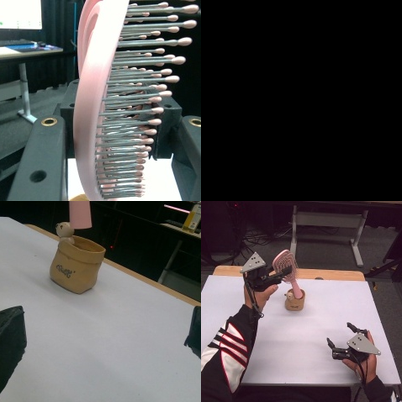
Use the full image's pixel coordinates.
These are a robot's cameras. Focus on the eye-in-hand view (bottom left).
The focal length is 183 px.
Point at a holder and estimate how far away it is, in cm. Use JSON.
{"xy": [76, 270], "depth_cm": 28.8}
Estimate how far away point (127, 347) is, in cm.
23.3
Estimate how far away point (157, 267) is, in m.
1.653
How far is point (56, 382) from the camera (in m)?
0.169
